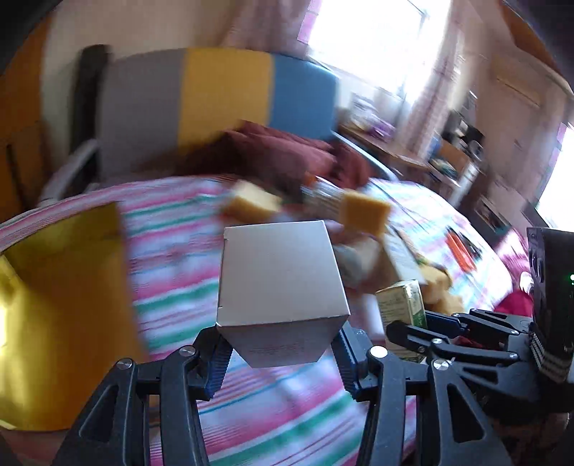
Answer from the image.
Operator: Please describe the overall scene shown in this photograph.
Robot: The photograph shows a bright indoor room in which a bed is covered with colourful fabric and many scattered items. A black gripper reaches in from the lower edge, with a pale box-shaped object between its two nearest fingers. Sunlight enters through a window in the background.
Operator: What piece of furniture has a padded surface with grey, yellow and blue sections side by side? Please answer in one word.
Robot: Headboard.
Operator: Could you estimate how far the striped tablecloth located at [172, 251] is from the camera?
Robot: about 26.5 cm
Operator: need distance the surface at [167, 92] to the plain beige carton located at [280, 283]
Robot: about 92.9 cm
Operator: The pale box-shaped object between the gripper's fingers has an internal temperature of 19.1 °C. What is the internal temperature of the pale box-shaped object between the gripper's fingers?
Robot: Its internal temperature is 19.1 °C.
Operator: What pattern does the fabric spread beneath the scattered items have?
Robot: The fabric has multicoloured stripes, including pink, white and green.
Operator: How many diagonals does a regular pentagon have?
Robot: A regular pentagon has five diagonals.
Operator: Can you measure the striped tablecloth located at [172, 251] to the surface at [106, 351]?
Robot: about 15.4 cm
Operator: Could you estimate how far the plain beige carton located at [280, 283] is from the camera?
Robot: about 8.3 cm
